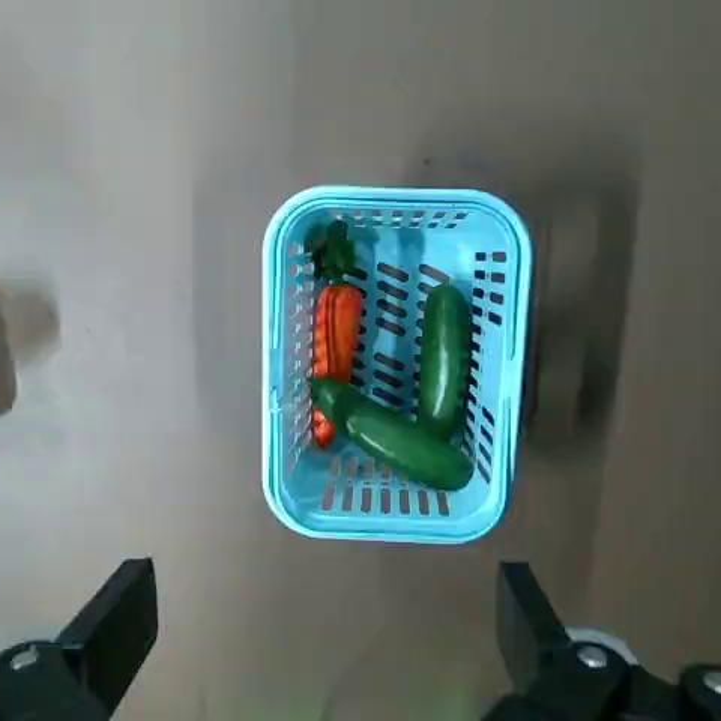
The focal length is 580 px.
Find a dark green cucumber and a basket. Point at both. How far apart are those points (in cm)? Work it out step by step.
Dark green cucumber: pixel (382, 431), depth ≈ 52.6 cm
Basket: pixel (418, 239), depth ≈ 57.1 cm
Difference in the image plane ≈ 18.7 cm
Depth difference = 57.1 - 52.6 = 4.5 cm
Distance = sqrt(difference in the image plane^2 + depth difference^2) = sqrt(18.7^2 + 4.5^2) = 19.2 cm
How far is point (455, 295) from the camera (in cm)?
55.5
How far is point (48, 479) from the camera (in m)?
0.63
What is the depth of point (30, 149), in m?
0.57
